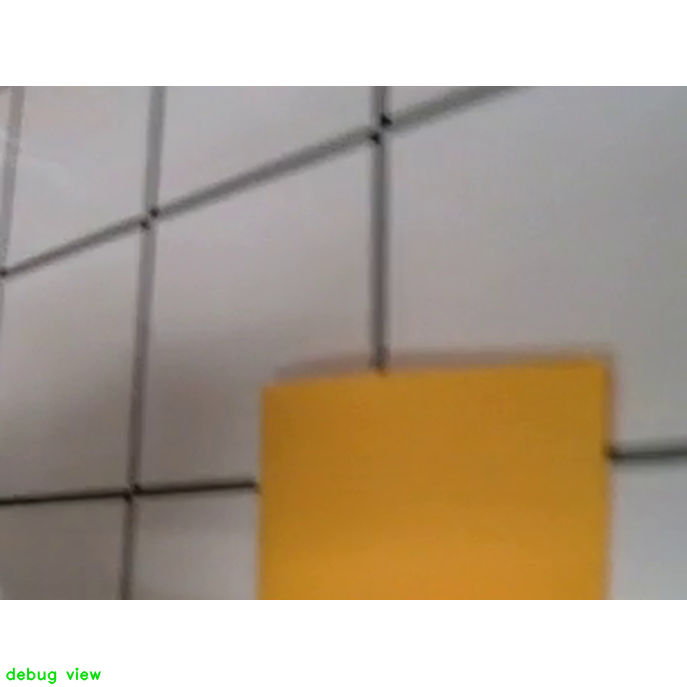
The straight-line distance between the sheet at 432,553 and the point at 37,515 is 172 mm.
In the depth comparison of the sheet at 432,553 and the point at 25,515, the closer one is the sheet at 432,553.
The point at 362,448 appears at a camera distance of 241 mm.
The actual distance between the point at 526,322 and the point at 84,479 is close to 171 mm.
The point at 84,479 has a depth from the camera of 310 mm.
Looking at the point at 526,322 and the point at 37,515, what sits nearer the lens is the point at 526,322.
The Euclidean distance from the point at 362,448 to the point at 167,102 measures 163 mm.
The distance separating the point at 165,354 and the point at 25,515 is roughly 93 mm.
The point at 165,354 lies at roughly 299 mm from the camera.
